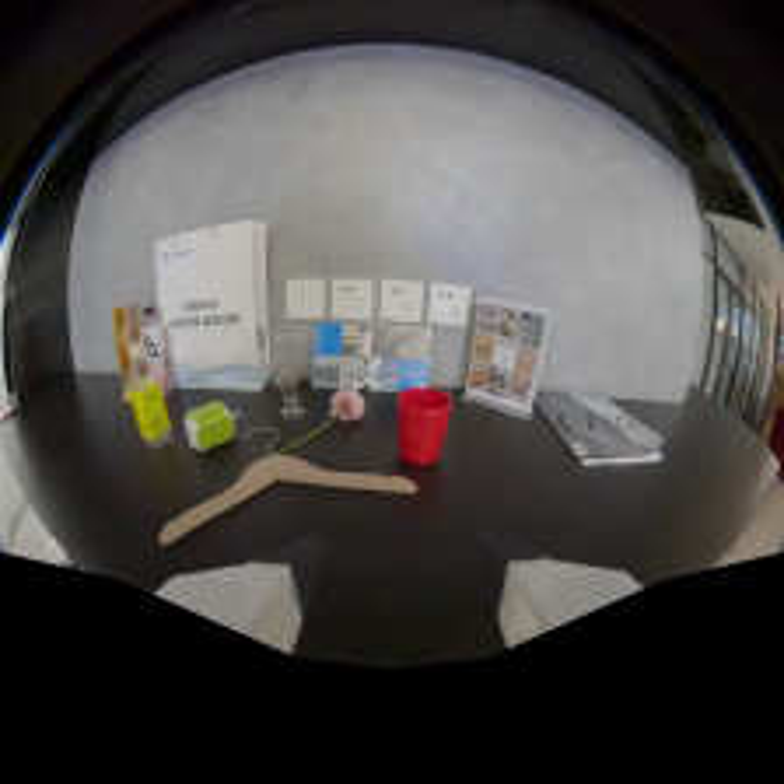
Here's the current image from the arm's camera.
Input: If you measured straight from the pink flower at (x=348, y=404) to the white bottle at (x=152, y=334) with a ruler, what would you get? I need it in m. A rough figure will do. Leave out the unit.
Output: 0.45
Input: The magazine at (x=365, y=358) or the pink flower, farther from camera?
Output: magazine
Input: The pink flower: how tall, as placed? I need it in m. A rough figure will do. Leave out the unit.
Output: 0.04
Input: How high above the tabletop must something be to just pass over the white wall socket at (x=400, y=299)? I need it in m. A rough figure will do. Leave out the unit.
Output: 0.22
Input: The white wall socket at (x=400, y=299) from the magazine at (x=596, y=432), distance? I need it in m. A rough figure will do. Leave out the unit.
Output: 0.48
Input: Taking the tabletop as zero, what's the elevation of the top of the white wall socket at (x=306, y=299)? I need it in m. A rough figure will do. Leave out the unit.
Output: 0.22
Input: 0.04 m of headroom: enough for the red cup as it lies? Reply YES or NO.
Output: NO
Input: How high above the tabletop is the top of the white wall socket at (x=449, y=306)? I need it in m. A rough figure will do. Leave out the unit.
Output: 0.22
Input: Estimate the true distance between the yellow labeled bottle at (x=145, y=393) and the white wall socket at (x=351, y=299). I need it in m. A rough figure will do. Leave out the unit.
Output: 0.44
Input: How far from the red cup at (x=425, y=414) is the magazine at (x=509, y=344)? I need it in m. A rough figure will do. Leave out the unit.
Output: 0.29
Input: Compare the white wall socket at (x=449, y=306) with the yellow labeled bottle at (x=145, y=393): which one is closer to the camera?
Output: yellow labeled bottle
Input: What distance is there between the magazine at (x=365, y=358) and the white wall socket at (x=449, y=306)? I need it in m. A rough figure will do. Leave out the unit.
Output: 0.21
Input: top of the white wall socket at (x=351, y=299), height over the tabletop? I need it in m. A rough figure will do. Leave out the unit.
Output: 0.22
